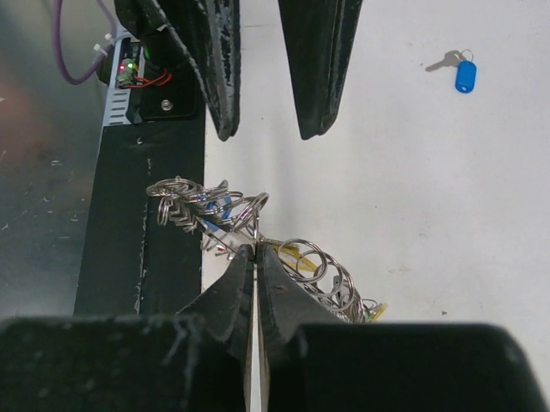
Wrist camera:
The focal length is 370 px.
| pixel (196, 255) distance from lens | 38 cm. |
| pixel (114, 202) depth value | 40 cm. |
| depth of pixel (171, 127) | 44 cm. |
